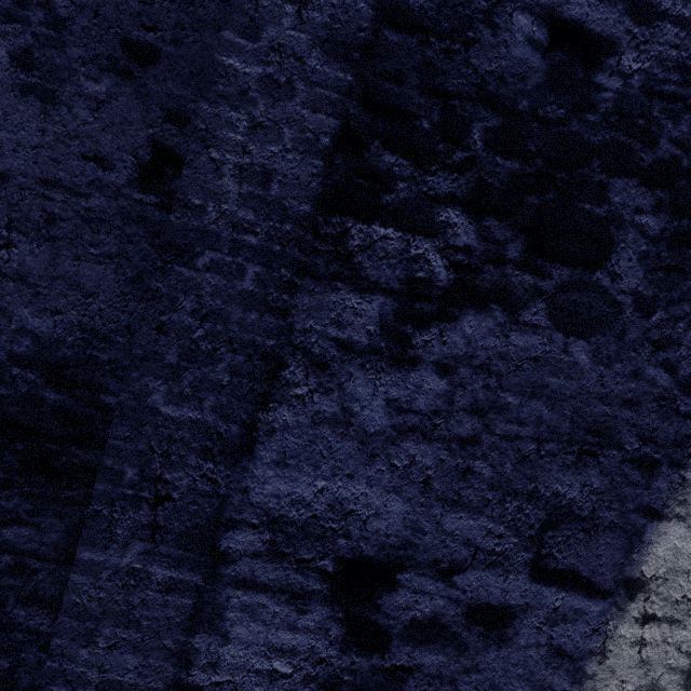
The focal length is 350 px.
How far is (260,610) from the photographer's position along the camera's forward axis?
1.18 meters

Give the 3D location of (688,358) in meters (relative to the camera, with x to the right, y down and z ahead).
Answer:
(1.23, 0.05, 1.24)

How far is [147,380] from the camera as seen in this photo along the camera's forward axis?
1132 mm

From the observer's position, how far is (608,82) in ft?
3.90

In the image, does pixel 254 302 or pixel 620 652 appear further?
pixel 620 652

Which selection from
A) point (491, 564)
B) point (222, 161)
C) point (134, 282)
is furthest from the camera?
point (134, 282)

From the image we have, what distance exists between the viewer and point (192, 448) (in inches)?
45.2

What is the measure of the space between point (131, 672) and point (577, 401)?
5.85 feet

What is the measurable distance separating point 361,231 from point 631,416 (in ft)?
3.80

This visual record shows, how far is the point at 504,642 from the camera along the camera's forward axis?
123 centimetres

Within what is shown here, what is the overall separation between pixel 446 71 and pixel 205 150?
84cm

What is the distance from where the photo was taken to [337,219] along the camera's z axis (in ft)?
3.77

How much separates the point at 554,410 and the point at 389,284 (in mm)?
733

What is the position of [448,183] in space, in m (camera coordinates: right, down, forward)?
(0.35, -0.55, 1.17)

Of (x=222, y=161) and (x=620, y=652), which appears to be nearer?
(x=222, y=161)

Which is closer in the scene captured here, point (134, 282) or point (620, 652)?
point (620, 652)

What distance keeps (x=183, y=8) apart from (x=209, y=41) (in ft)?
0.65

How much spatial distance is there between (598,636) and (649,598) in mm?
232

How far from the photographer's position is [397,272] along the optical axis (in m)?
1.17

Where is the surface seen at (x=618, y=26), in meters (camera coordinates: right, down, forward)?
(0.94, -1.09, 1.19)

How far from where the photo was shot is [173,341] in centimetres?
113

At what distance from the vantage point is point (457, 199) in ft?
3.84

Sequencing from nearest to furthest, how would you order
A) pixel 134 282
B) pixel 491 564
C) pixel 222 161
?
pixel 222 161, pixel 491 564, pixel 134 282
